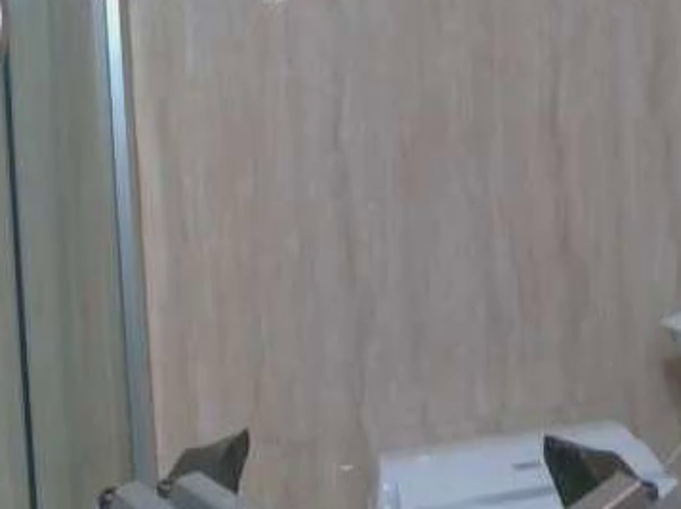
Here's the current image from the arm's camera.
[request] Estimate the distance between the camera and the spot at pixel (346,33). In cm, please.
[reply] about 107.9 cm
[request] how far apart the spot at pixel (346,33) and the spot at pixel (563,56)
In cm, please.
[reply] about 39.1 cm
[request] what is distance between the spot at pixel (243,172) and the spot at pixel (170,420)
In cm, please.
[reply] about 33.8 cm
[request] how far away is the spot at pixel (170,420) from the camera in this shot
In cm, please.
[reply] about 106.1 cm
